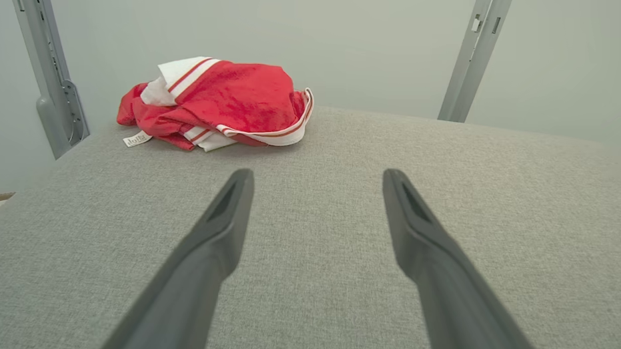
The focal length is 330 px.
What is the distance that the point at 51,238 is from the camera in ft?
0.838

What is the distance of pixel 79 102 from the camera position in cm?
82.4

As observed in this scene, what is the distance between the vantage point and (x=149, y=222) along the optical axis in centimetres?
27.4

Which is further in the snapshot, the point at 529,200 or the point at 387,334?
the point at 529,200

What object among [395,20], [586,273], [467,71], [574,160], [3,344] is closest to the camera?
[3,344]

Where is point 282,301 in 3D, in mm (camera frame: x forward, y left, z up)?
(231, 20, -89)

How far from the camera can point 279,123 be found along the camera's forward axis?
35.5 cm

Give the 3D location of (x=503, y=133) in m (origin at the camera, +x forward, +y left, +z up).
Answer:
(0.499, -0.296, 0.063)

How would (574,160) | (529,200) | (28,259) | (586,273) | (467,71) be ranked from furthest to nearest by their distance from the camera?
(467,71) → (574,160) → (529,200) → (586,273) → (28,259)

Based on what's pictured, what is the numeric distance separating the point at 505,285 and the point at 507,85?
2.265 ft

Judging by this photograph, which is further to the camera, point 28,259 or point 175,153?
point 175,153

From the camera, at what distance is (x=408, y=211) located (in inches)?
3.44

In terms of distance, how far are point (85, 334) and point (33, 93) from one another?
2.308 feet

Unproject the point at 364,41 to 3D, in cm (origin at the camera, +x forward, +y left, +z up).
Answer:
(73.9, -12.4, 30.7)

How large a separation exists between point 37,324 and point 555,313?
360 millimetres

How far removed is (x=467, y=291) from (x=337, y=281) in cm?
18.9

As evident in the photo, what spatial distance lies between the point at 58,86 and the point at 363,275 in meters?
0.850

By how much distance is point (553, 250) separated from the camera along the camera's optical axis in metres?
0.290

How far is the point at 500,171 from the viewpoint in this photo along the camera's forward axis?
388mm

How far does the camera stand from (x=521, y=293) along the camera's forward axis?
0.829 ft

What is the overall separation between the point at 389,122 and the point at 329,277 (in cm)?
30.8

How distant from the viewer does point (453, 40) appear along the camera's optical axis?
732 millimetres

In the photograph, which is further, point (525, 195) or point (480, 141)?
point (480, 141)
